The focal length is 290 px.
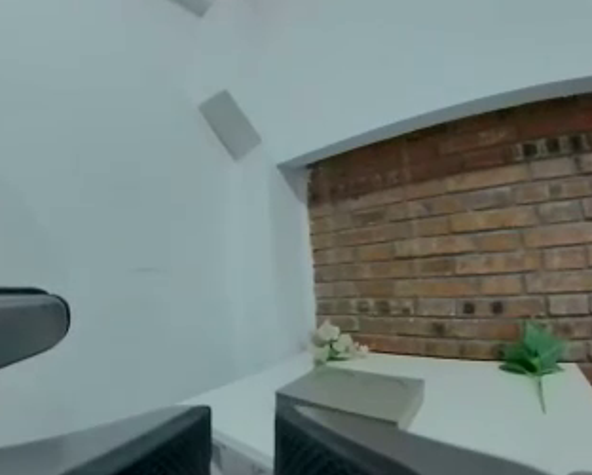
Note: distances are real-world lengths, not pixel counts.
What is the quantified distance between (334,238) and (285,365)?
18.19 inches

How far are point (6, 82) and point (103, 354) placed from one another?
2.402 ft

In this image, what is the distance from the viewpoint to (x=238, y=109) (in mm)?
898

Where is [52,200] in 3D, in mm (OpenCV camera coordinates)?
(-562, -100, 521)

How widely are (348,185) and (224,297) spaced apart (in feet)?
1.871

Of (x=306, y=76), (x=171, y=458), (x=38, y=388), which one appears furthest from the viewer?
(x=306, y=76)

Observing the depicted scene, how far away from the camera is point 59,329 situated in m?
0.095

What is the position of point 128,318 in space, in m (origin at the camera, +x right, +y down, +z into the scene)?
(-0.427, 0.205, 0.631)

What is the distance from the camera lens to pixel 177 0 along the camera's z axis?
0.927 meters

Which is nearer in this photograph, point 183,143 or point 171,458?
point 171,458

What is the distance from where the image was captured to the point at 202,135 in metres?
0.936

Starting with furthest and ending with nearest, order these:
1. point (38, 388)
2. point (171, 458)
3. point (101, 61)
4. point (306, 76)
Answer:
point (306, 76), point (101, 61), point (38, 388), point (171, 458)

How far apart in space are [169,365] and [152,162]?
600 mm

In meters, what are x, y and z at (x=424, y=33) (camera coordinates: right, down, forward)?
(0.375, -0.569, 0.710)

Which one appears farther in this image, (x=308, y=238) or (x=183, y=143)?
(x=308, y=238)

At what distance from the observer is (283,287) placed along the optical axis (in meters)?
0.935

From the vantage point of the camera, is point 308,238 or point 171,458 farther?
point 308,238

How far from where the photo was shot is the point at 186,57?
0.936 meters

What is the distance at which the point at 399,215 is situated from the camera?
896 millimetres

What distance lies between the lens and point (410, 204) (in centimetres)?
88.0

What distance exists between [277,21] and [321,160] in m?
0.597

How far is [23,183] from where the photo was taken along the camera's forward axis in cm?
47.0

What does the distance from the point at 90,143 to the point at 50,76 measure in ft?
0.730
